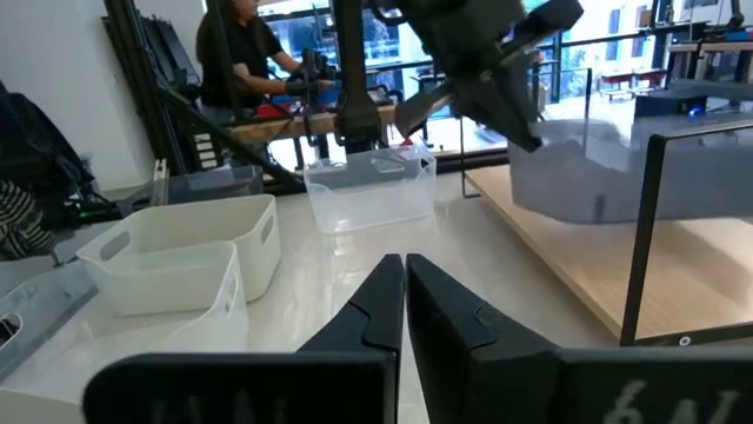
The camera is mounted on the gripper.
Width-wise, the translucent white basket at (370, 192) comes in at 0.112 metres.
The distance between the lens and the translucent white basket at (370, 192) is 0.570 metres.
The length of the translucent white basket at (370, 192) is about 0.187 metres.
